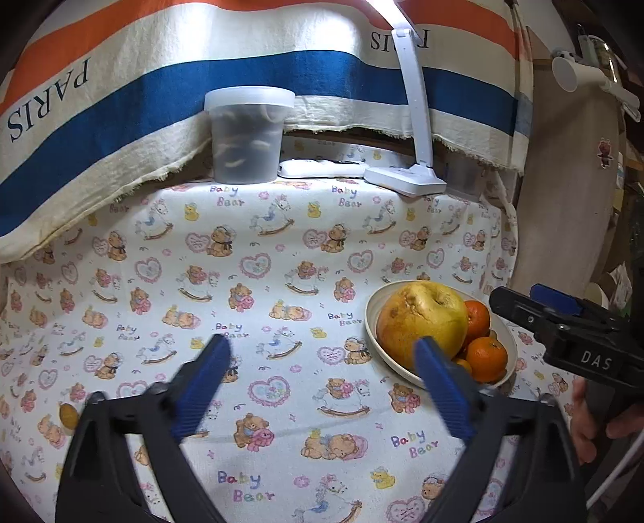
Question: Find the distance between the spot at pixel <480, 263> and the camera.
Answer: The spot at pixel <480, 263> sits about 36cm away.

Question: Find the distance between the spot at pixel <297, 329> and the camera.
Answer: The spot at pixel <297, 329> sits about 27cm away.

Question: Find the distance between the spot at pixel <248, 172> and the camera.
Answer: The spot at pixel <248, 172> sits about 24cm away.

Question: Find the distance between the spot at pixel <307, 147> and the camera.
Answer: The spot at pixel <307, 147> sits about 34cm away.

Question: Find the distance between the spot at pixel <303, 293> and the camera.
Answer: The spot at pixel <303, 293> sits about 31cm away.

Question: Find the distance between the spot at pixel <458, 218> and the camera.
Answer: The spot at pixel <458, 218> sits about 34cm away.

